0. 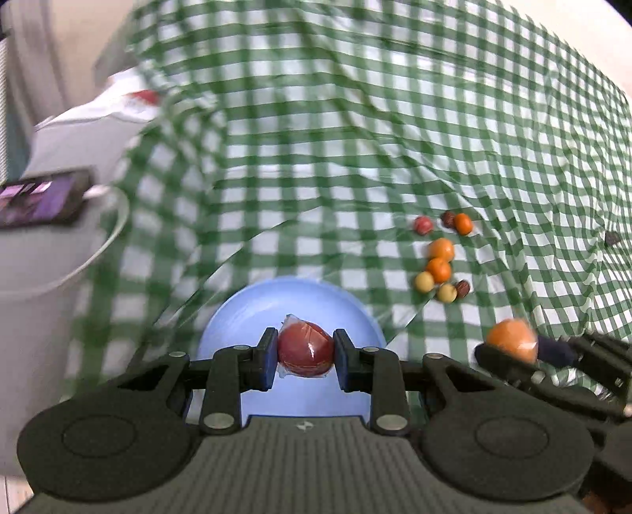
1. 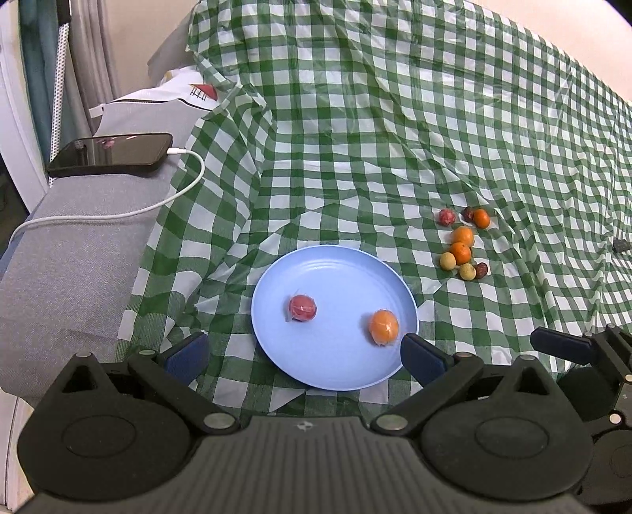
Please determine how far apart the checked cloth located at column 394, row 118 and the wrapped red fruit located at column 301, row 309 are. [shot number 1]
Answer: About 47.1 cm.
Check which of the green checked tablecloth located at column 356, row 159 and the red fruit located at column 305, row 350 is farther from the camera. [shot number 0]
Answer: Probably the green checked tablecloth.
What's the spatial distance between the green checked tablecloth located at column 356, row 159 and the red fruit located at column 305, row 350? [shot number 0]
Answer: I get 46.6 cm.
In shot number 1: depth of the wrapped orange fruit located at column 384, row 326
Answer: I'd estimate 32.3 cm.
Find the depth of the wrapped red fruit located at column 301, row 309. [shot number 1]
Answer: 33.1 cm from the camera.
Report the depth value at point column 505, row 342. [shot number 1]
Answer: It's 33.5 cm away.
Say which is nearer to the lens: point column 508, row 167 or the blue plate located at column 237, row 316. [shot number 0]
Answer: The blue plate located at column 237, row 316 is in front.
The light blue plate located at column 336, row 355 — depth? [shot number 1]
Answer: Looks like 32.1 cm.
